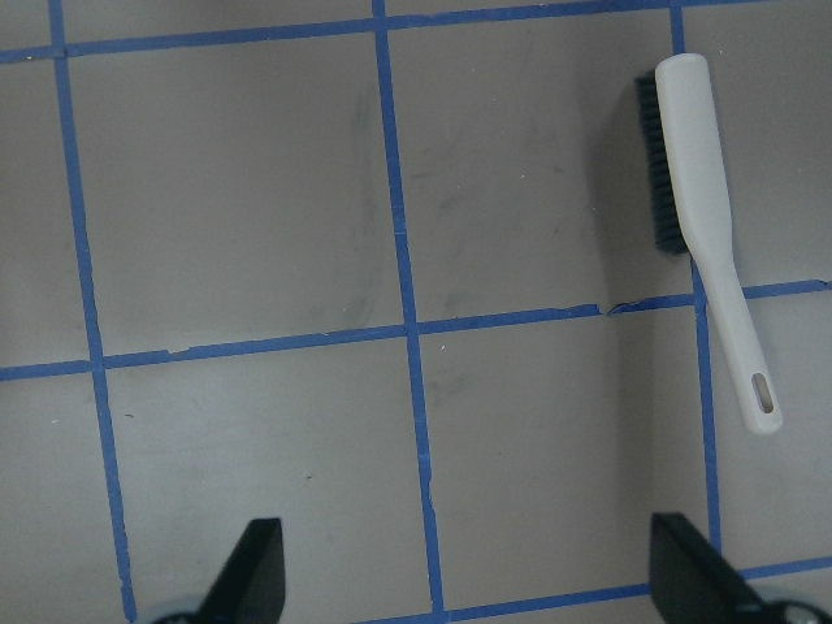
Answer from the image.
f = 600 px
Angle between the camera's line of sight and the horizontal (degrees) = 85
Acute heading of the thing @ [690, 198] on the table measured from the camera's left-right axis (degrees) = 78
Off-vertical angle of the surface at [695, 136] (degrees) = 87
